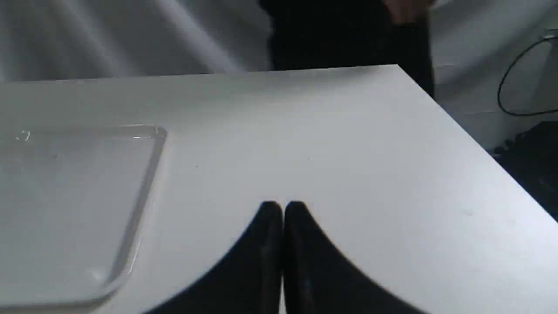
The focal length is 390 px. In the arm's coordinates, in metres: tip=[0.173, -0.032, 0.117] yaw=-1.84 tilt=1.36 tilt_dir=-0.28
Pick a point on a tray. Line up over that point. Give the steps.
Tray: pixel (148, 182)
Going straight down, the gripper lands: below the picture
Offset right in the picture ~ -0.131 m
Offset up in the picture ~ 0.233 m
Picture right, in the arm's axes = (cos(yaw), sin(yaw)) = (cos(-1.84), sin(-1.84)) = (-0.266, -0.964)
Picture up, in the arm's axes = (-sin(yaw), cos(yaw)) = (0.964, -0.266)
Move = offset right * picture right + offset up * picture up = -0.131 * (-0.266, -0.964) + 0.233 * (0.964, -0.266) = (0.259, 0.064) m
Target = tip + move = (0.173, -0.032) + (0.259, 0.064) = (0.432, 0.032) m
Distance to move = sqrt(0.259**2 + 0.064**2) = 0.267 m
Lined up before the move (within 0.02 m)? 0.267 >= 0.02, so no
